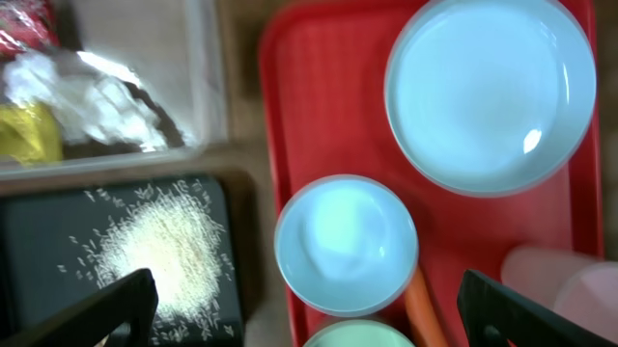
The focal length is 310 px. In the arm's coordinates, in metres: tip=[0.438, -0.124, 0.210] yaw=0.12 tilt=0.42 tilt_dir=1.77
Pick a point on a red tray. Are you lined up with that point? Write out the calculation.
Red tray: at (329, 39)
Going straight down, the gripper lands at: (315, 202)
Offset right in the image ~ 0.012 m
Offset up in the image ~ 0.156 m
Image right, in the arm's axes = (cos(yaw), sin(yaw)) = (cos(0.12), sin(0.12)) = (0.993, 0.120)
Image up, in the arm's axes = (-sin(yaw), cos(yaw)) = (-0.120, 0.993)
Move = offset right * image right + offset up * image up = 0.012 * (0.993, 0.120) + 0.156 * (-0.120, 0.993) = (-0.007, 0.156) m
Goal = tip + move = (0.438, -0.124) + (-0.007, 0.156) = (0.431, 0.032) m
Length of the move = sqrt((-0.007)**2 + 0.156**2) = 0.156 m
Lined up (within 0.02 m)? 0.156 >= 0.02, so no
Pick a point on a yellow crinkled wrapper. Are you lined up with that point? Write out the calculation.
Yellow crinkled wrapper: at (31, 139)
Going straight down, the gripper lands at: (315, 202)
Offset right in the image ~ -0.234 m
Offset up in the image ~ 0.054 m
Image right, in the arm's axes = (cos(yaw), sin(yaw)) = (cos(0.12), sin(0.12)) = (0.993, 0.120)
Image up, in the arm's axes = (-sin(yaw), cos(yaw)) = (-0.120, 0.993)
Move = offset right * image right + offset up * image up = -0.234 * (0.993, 0.120) + 0.054 * (-0.120, 0.993) = (-0.239, 0.026) m
Goal = tip + move = (0.438, -0.124) + (-0.239, 0.026) = (0.199, -0.098) m
Length of the move = sqrt((-0.239)**2 + 0.026**2) = 0.240 m
Lined up (within 0.02 m)? 0.240 >= 0.02, so no
